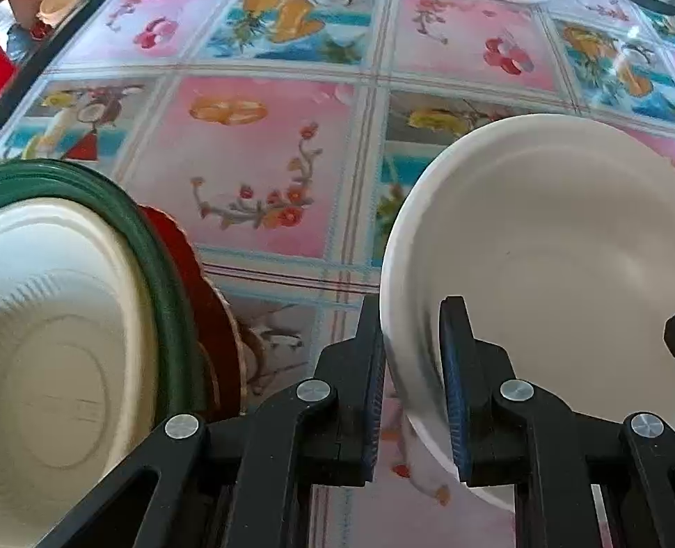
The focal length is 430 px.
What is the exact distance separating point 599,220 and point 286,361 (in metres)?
0.140

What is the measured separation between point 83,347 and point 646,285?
0.783 ft

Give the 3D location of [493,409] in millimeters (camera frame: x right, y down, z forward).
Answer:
(29, 27, 77)

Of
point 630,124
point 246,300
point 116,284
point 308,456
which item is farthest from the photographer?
point 630,124

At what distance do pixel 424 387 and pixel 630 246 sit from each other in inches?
4.04

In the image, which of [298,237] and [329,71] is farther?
[329,71]

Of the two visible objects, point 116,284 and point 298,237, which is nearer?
point 116,284

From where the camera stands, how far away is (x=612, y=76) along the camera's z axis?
0.271 m

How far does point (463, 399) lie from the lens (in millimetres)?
79

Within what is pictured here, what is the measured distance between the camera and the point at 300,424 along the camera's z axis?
0.077m

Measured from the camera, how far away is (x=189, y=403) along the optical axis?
0.114 meters

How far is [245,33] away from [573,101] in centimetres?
25.3

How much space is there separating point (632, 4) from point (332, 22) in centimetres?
37.1

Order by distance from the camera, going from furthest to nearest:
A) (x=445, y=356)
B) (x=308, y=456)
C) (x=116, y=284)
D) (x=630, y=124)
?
(x=630, y=124)
(x=116, y=284)
(x=445, y=356)
(x=308, y=456)

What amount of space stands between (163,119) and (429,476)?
0.816 ft

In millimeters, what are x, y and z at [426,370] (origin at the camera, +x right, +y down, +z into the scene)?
(22, 25, 105)

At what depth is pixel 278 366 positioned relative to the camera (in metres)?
0.183

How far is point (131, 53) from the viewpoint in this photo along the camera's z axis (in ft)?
0.931

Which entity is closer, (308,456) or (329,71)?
(308,456)

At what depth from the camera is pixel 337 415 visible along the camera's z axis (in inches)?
3.23

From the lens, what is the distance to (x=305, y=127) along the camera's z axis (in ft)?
0.795

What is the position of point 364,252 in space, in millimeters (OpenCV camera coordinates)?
(13, -10, 207)

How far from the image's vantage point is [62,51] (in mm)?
296
